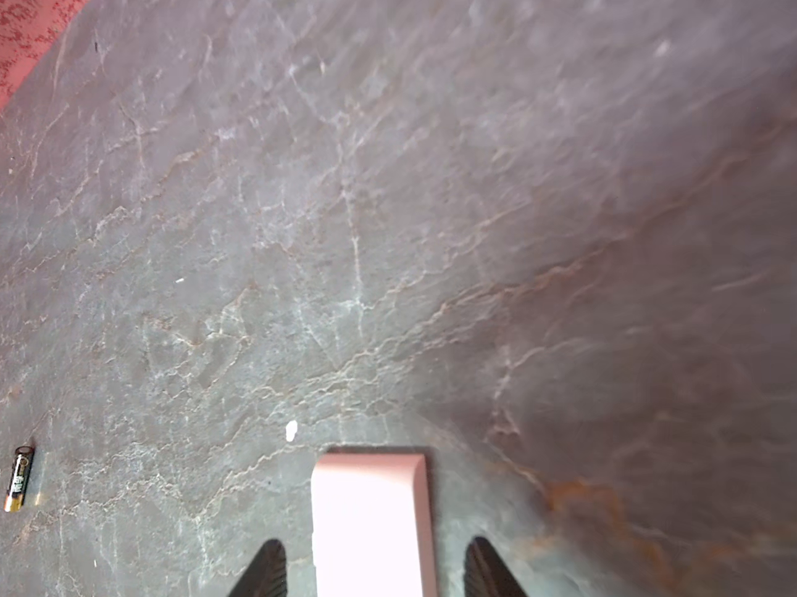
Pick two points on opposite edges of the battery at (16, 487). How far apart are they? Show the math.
True size ≈ 4.6 cm
Edge pixels: (12, 511), (25, 446)
Size in the image = √((25 - 12)² + (511 - 446)²) = 66 px
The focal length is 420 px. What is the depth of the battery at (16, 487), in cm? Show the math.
Depth = focal length · true size / size in the image = 420 · 4.6 / 66 = 29.3 cm
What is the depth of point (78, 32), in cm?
30.0
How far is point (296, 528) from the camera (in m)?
0.152
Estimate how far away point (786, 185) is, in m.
0.084
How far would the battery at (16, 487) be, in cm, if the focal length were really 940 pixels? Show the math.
Depth = focal length · true size / size in the image = 940 · 4.6 / 66 = 65.5 cm
